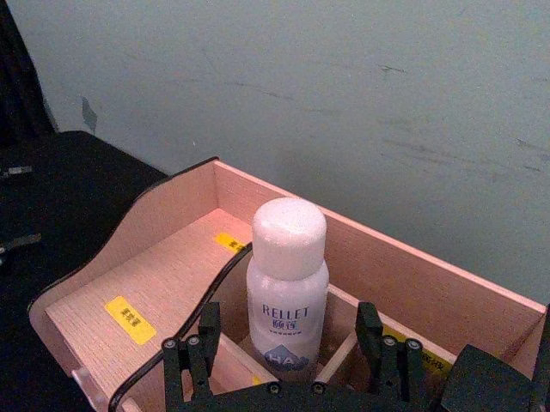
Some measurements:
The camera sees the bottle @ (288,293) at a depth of 16.2 centimeters.
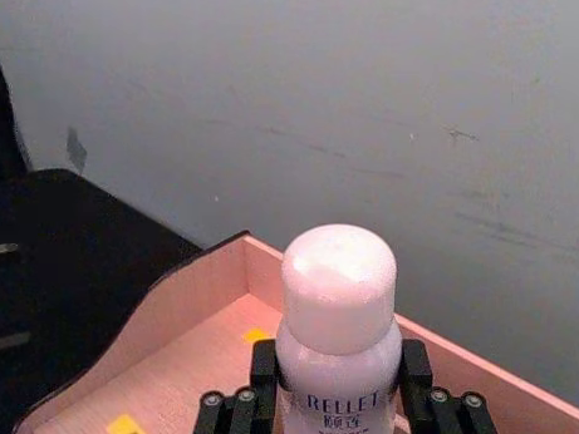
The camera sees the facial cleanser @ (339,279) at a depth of 13.1 centimeters.
